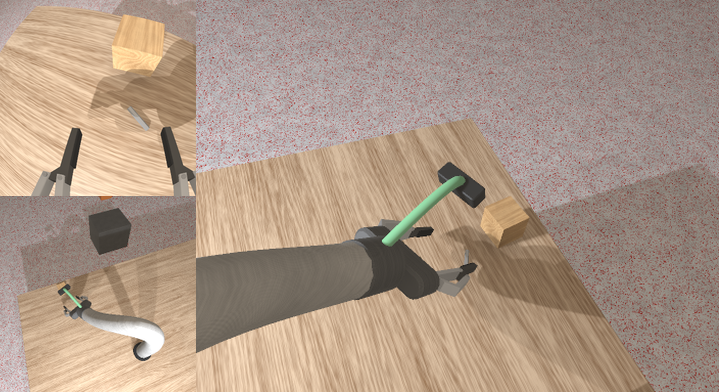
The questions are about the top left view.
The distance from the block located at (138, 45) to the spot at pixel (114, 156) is 5.1 in.
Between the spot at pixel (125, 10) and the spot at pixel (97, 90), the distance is 52.2 in.
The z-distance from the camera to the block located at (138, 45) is 4.5 in.
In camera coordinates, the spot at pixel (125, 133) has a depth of 5.8 in.
